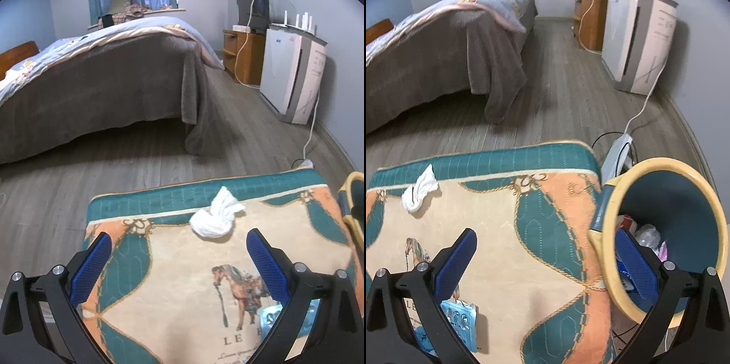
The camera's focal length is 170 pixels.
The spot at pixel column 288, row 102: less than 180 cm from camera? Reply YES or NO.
YES

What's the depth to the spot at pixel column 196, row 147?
roughly 70.7 cm

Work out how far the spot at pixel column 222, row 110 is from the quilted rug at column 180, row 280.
roughly 96.1 cm

